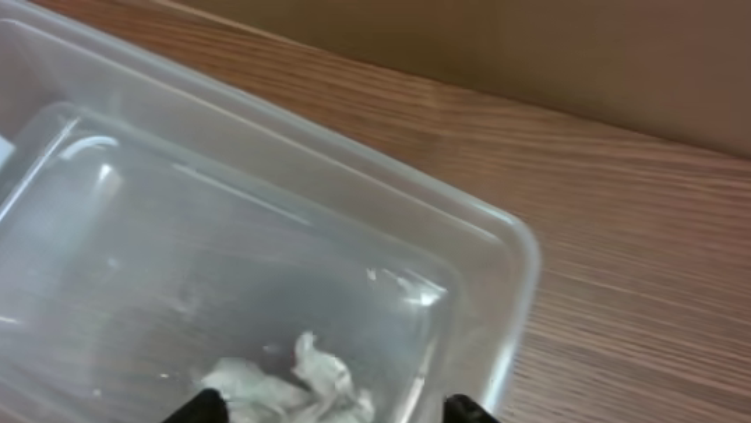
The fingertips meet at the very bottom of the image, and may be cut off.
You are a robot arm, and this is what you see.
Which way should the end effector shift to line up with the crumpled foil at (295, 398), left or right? left
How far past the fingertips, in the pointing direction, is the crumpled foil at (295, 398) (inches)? about 5.1 in
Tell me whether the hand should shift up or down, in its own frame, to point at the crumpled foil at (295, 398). down
